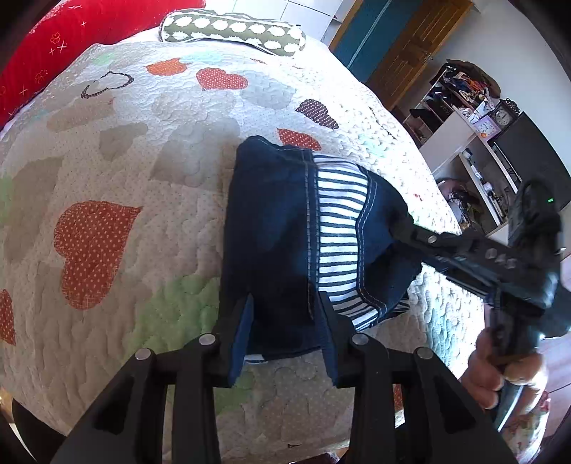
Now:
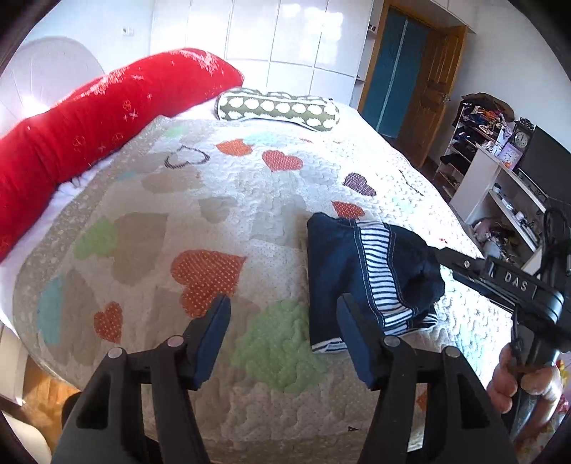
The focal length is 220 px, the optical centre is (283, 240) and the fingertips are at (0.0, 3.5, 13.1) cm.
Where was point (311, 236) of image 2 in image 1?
[238, 170]
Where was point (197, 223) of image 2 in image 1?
[91, 163]
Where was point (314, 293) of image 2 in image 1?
[231, 262]
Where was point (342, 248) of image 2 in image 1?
[280, 196]
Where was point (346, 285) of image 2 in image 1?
[285, 255]
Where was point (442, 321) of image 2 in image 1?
[413, 305]
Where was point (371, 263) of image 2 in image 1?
[330, 228]
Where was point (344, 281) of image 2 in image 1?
[281, 247]
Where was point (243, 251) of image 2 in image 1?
[139, 198]
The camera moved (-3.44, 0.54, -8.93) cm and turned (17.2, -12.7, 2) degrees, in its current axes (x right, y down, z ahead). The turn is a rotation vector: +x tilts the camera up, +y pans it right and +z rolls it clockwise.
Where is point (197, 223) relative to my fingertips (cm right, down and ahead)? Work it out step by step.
Same point in image 1: (91, 163)
Lens distortion: too large to triangulate
Estimated depth ~ 28.7 cm
Right of the camera ~ -12.0 cm
Down from the camera ~ -2.3 cm
From the fingertips = (right, down, depth) - fingertips = (-12.0, -2.3, 28.7) - (0.0, 3.5, 13.1) = (-12.0, -5.8, 15.6) cm
Between the fingers? no
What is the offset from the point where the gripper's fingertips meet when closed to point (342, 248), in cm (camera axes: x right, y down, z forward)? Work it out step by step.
Same point in image 1: (280, 196)
Lens distortion: too large to triangulate
Estimated depth ~ 22.4 cm
Right of the camera = (x - centre x) * depth / focal length = (342 - 283) * 22.4 / 220 = 6.0 cm
Down from the camera = (y - centre y) * depth / focal length = (248 - 240) * 22.4 / 220 = 0.8 cm
From the fingertips = (right, down, depth) - fingertips = (6.0, 0.8, 22.4) - (0.0, 3.5, 13.1) = (6.0, -2.7, 9.3) cm
Between the fingers? no
